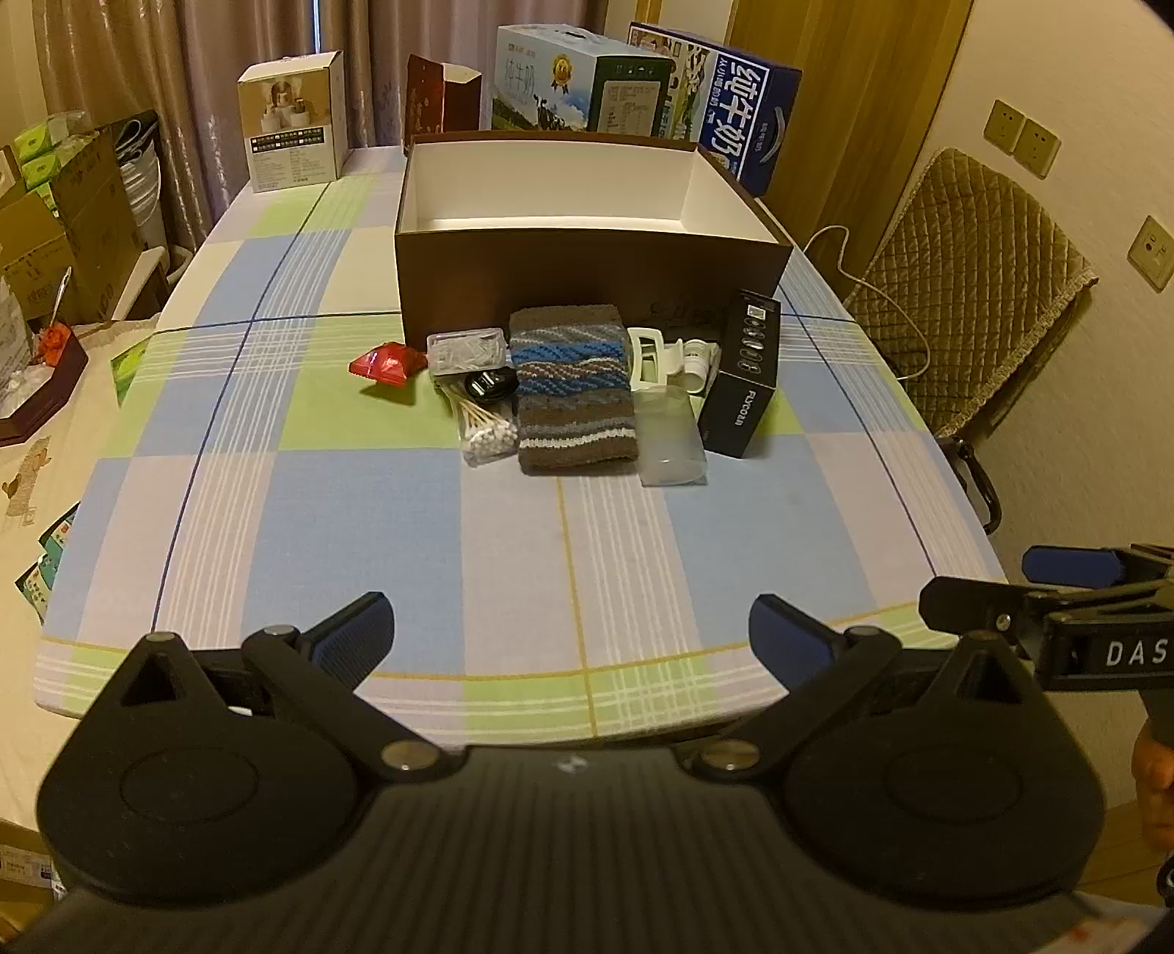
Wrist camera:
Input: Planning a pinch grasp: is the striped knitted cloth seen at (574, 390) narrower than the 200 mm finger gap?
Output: Yes
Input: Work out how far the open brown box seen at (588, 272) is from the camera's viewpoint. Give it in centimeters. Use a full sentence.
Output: Relative to the camera, the open brown box seen at (588, 272) sits at a depth of 42.4 cm.
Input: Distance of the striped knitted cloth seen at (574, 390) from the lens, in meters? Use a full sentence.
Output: From where the picture was taken, the striped knitted cloth seen at (574, 390) is about 0.405 m away.
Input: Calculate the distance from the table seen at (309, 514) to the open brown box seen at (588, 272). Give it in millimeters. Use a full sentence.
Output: The straight-line distance between the table seen at (309, 514) and the open brown box seen at (588, 272) is 282 mm.
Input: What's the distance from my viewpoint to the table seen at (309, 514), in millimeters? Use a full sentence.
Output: The estimated depth of the table seen at (309, 514) from the camera is 349 mm.
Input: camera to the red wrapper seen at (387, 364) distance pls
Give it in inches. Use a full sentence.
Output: Measured from the camera, the red wrapper seen at (387, 364) is 15.9 in away.
